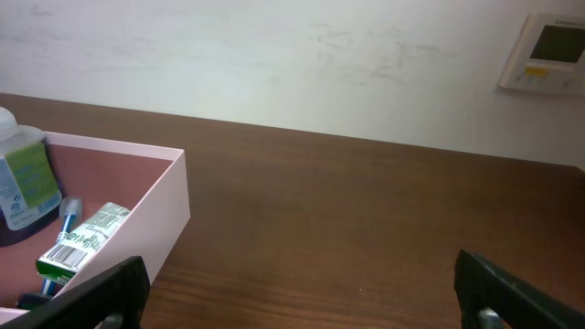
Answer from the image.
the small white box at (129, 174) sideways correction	18cm to the left.
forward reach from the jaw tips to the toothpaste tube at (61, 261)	11cm.
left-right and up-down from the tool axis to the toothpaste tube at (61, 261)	19cm to the left, 10cm down.
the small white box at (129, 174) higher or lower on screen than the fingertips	Higher.
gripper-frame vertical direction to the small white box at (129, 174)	Down.
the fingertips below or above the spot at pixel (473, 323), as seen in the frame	Above.
